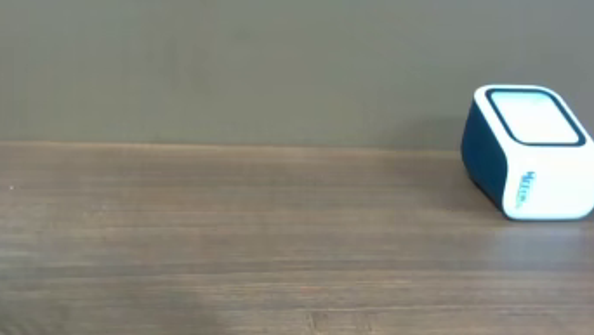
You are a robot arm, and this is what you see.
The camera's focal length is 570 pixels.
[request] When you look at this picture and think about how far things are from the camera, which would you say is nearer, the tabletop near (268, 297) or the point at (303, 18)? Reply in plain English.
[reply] In the depth comparison of the tabletop near (268, 297) and the point at (303, 18), the closer one is the tabletop near (268, 297).
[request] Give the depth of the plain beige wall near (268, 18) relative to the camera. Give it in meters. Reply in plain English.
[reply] From the lens, the plain beige wall near (268, 18) is about 0.580 meters away.
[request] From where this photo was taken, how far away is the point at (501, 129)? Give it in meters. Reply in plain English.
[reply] Along the camera's viewing axis, the point at (501, 129) is 0.538 meters out.
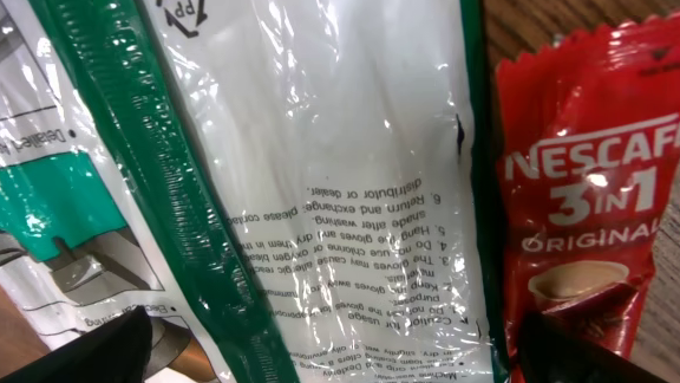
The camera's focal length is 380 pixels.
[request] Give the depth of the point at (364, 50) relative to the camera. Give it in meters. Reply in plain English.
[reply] From the lens, the point at (364, 50) is about 0.068 meters away.
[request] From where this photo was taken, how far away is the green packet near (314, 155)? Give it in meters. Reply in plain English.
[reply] Along the camera's viewing axis, the green packet near (314, 155) is 0.078 meters out.
